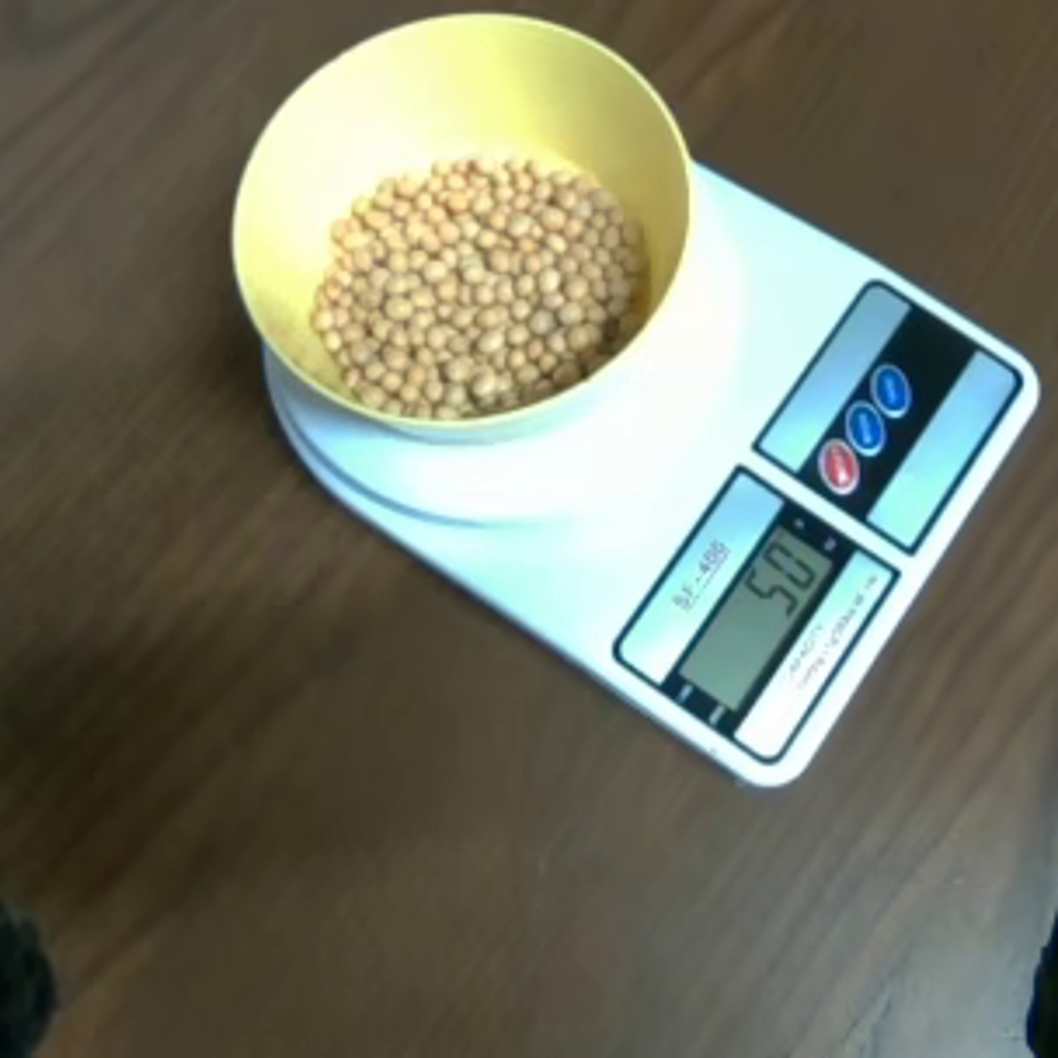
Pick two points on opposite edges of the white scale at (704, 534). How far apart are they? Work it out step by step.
True span: about 15.1 cm
Edges: (502, 614), (774, 206)
Span in the image = sqrt((774 - 502)^2 + (614 - 206)^2) = 490 px
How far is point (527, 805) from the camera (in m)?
0.321
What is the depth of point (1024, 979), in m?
0.295
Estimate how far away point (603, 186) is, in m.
0.326
